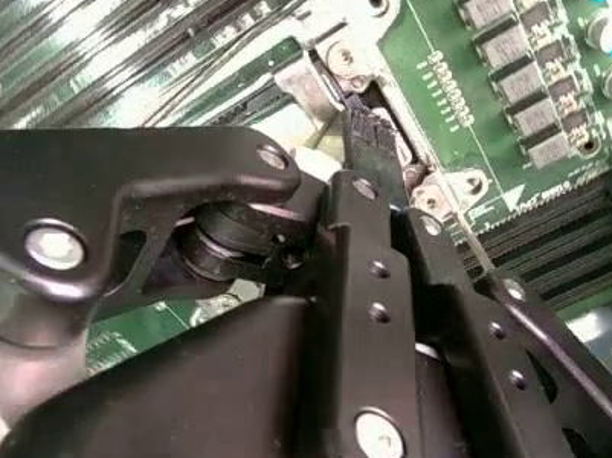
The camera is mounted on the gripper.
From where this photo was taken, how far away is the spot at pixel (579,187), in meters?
About 0.174 m from the camera.

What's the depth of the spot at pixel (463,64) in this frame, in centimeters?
I'd say 15.7 cm.

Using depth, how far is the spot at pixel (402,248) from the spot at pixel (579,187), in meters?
Roughly 0.077 m in a straight line.

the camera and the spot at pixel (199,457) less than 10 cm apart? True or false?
True

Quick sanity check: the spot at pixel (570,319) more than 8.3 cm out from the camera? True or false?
True

